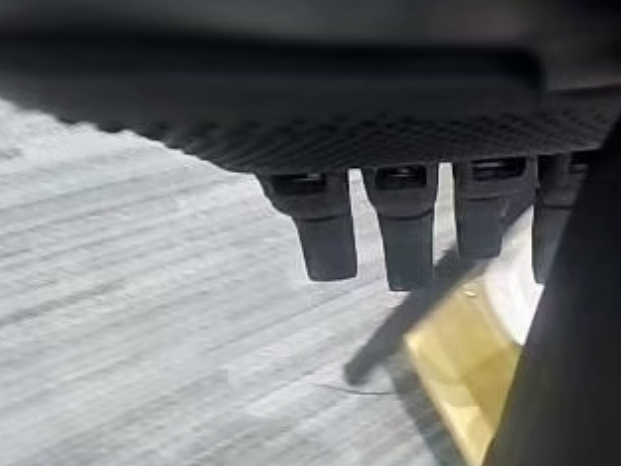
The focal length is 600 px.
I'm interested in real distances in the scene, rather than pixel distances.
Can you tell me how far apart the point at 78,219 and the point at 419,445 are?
0.44 metres

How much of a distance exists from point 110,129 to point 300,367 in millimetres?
622

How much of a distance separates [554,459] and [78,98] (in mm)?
68

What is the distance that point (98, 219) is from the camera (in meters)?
0.68

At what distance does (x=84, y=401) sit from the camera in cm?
62.4

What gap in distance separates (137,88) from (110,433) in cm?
60.6

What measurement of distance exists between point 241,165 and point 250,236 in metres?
0.62

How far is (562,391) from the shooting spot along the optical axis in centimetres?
6.7

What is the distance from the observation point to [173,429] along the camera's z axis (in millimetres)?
631

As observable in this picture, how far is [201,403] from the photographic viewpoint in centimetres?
64.6

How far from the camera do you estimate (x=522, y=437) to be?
76 mm

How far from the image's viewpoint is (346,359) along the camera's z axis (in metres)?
0.70

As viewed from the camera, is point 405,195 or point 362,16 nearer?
point 362,16

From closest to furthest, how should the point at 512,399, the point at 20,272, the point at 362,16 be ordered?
1. the point at 362,16
2. the point at 512,399
3. the point at 20,272

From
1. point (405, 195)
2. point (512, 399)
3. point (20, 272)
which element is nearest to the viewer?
point (512, 399)

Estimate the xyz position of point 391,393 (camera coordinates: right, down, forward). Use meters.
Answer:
(0.095, 0.187, 0.702)

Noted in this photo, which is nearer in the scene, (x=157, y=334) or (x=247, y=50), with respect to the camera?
(x=247, y=50)

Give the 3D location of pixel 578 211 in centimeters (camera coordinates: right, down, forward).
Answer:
(3.1, -0.2, 6.5)

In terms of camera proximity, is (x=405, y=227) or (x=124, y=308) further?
(x=124, y=308)

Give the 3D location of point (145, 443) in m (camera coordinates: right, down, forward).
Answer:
(-0.147, 0.196, 0.623)

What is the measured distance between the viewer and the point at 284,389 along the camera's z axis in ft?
2.20

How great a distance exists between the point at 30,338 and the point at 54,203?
0.13m

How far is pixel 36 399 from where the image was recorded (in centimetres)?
61.7
